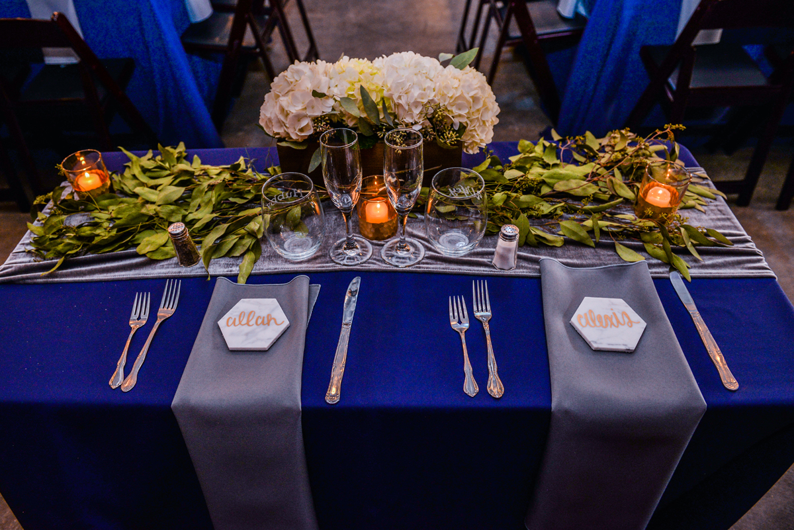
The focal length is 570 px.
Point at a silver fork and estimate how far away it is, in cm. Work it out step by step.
Location: (484, 319)
Opposite edges: (478, 281), (497, 397)
Span in the image = sqrt((497 - 478)^2 + (397 - 281)^2) = 118 px
Actual span: about 18.1 cm
Distance from the camera = focal length * actual span / span in the image = 570 * 18.1 / 118 = 87.4 cm
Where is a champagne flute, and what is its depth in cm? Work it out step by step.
Location: (402, 192)
Opposite edges: (402, 128), (402, 265)
Span in the image = 265 - 128 = 137 px
Actual span: about 21.1 cm
Distance from the camera = focal length * actual span / span in the image = 570 * 21.1 / 137 = 87.8 cm
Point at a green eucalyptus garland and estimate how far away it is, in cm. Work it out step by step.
Location: (513, 192)
Opposite edges: (28, 226), (718, 192)
Span in the image = sqrt((718 - 28)^2 + (226 - 192)^2) = 691 px
Actual span: about 127.0 cm
Distance from the camera = focal length * actual span / span in the image = 570 * 127.0 / 691 = 104.8 cm
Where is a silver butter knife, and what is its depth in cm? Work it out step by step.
Location: (343, 341)
Opposite edges: (330, 403), (356, 276)
Span in the image = sqrt((356 - 330)^2 + (403 - 276)^2) = 130 px
Actual span: about 18.5 cm
Distance from the camera = focal length * actual span / span in the image = 570 * 18.5 / 130 = 81.1 cm
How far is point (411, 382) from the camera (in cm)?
78.6
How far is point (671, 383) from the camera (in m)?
0.760
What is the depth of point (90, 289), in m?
0.930
